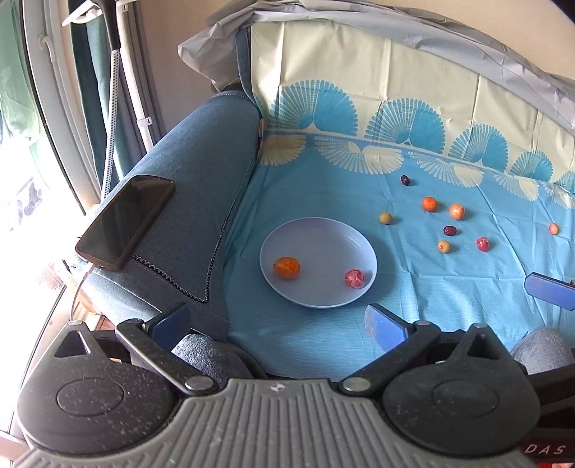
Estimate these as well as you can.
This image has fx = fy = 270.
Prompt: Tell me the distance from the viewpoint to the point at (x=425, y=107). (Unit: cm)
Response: 65.0

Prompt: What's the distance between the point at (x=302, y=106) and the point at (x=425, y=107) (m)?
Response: 0.378

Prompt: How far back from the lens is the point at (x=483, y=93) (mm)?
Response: 570

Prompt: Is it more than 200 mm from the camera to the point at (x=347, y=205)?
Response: yes

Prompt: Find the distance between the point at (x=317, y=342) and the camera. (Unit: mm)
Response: 362

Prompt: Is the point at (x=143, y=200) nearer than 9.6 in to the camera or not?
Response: no

